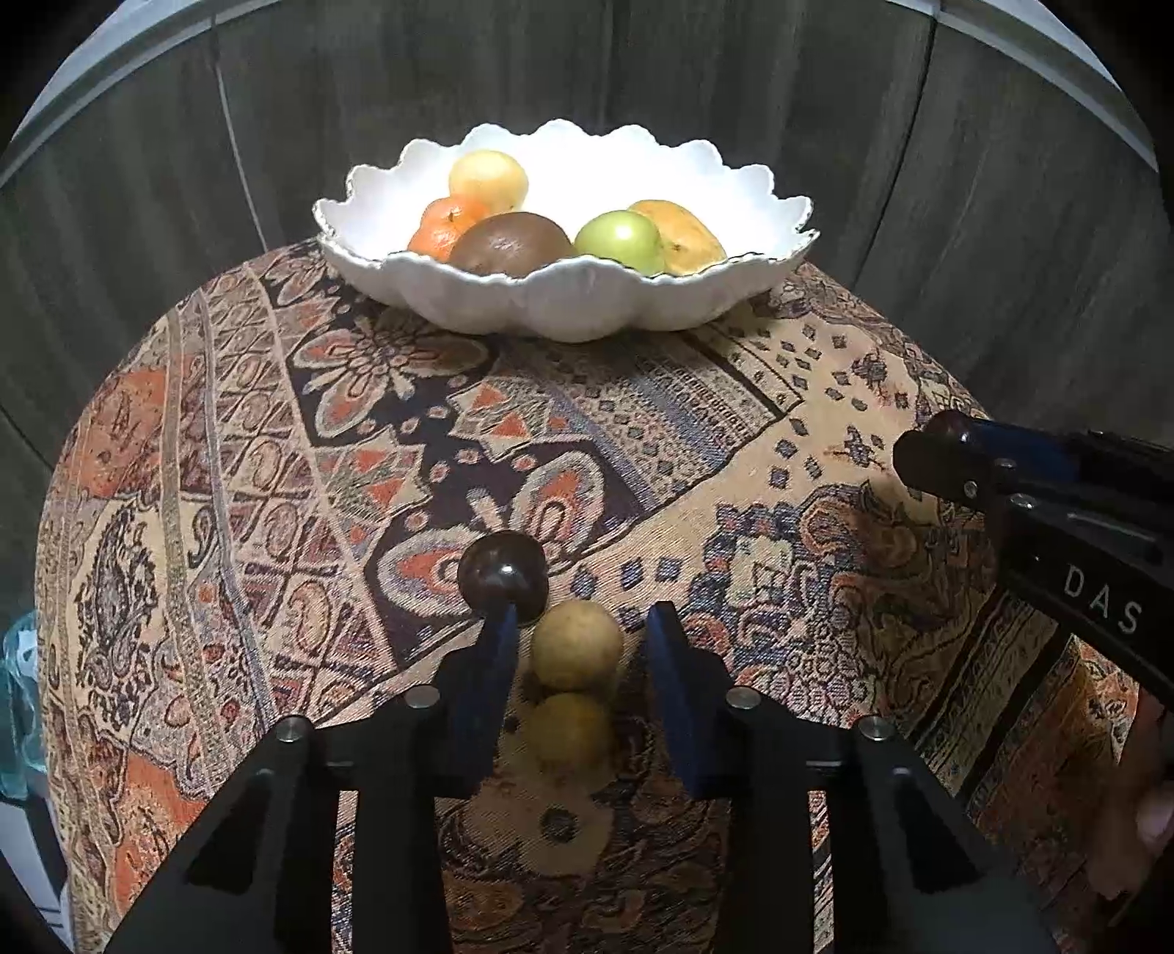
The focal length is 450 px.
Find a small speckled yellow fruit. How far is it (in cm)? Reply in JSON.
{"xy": [577, 643], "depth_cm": 11.5}
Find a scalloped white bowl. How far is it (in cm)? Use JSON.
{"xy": [580, 177], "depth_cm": 29.2}
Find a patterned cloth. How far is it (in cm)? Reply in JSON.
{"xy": [266, 501], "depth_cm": 15.8}
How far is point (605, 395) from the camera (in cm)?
19.6
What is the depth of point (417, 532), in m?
0.15
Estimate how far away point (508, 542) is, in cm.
13.3
